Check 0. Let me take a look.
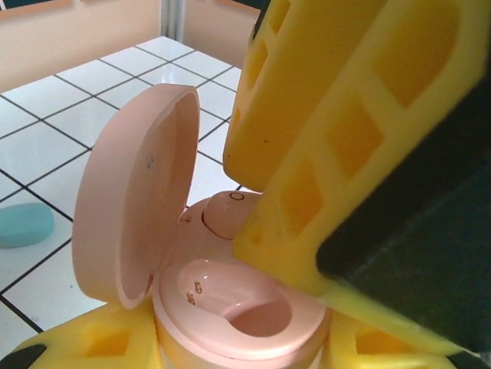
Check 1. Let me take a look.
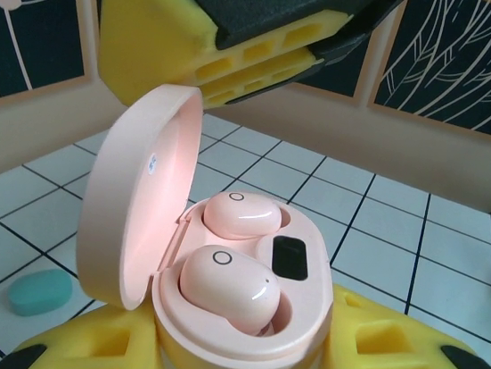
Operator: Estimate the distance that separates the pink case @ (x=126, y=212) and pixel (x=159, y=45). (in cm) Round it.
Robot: roughly 4 cm
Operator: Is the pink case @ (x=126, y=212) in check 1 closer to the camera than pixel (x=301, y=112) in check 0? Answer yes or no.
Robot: yes
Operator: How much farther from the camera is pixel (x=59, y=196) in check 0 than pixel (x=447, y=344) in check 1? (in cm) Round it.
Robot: 34 cm
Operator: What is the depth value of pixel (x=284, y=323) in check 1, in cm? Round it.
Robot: roughly 7 cm
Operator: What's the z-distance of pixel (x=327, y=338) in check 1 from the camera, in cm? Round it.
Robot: roughly 7 cm
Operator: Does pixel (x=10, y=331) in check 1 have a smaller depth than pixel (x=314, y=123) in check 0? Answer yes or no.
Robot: no
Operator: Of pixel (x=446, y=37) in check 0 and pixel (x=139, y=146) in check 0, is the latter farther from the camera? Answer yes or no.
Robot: yes
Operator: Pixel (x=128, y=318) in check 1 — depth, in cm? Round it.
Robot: roughly 7 cm
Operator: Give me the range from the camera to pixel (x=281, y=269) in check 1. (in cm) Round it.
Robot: roughly 8 cm
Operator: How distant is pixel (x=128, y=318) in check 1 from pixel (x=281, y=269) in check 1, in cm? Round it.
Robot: roughly 3 cm
